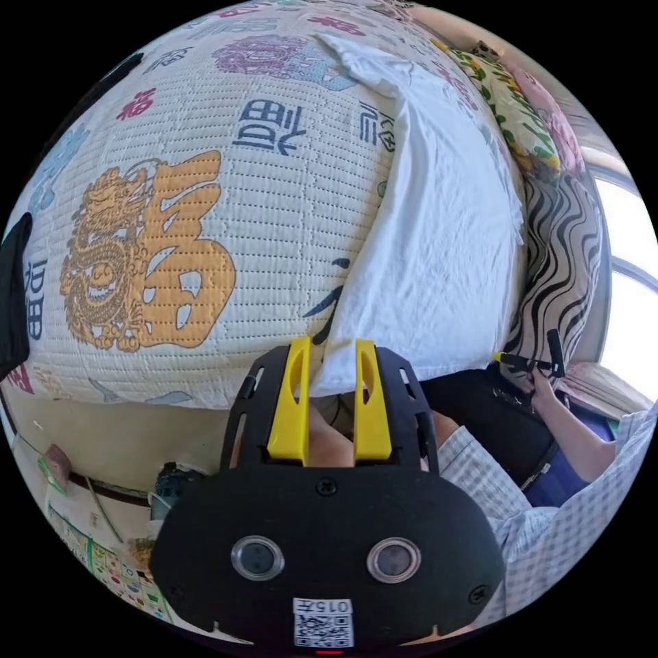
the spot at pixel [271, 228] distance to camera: 5.6 in
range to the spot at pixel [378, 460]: 2.4 in
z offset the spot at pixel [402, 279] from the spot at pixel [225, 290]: 2.8 in
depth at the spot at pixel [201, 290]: 5.1 in
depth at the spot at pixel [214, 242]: 4.9 in
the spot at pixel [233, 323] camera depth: 5.9 in
